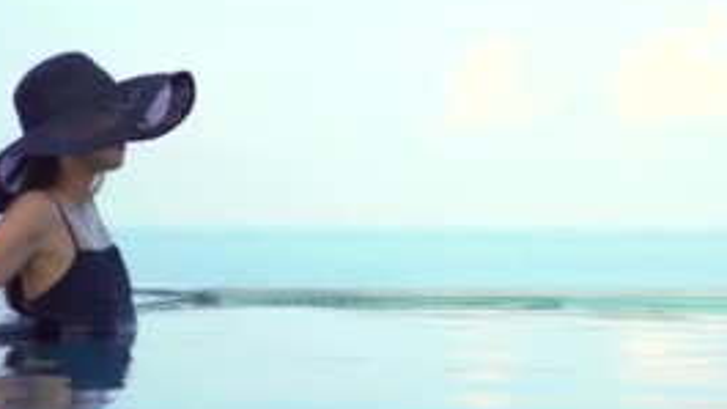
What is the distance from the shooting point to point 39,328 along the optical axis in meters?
6.82

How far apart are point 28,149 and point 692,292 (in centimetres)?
474

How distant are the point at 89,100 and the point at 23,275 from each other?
21.7 inches

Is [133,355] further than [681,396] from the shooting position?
Yes

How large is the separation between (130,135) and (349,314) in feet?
11.0

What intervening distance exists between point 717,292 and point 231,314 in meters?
2.22

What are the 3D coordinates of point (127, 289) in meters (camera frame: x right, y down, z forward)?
(-0.69, 0.25, 6.97)

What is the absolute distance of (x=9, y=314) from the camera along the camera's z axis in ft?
25.0

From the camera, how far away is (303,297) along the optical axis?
35.9ft

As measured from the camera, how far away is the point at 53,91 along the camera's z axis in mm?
6516

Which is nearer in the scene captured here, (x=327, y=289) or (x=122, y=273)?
(x=122, y=273)

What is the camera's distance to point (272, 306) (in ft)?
34.7

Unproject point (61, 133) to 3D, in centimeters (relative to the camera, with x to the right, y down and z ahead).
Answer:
(-81, -19, 641)

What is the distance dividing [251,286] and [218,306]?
1.24 ft

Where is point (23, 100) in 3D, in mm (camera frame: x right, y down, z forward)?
(-929, -286, 6550)

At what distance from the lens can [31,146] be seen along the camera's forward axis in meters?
6.35

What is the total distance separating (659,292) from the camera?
1053cm

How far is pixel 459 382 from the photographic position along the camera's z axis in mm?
5581

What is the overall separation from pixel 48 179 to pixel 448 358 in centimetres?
120

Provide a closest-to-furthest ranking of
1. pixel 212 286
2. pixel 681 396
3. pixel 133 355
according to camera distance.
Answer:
pixel 681 396 → pixel 133 355 → pixel 212 286

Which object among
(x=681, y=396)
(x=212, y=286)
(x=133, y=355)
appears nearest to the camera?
(x=681, y=396)

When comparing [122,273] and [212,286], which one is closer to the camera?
[122,273]

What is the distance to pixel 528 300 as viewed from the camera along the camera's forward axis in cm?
1090
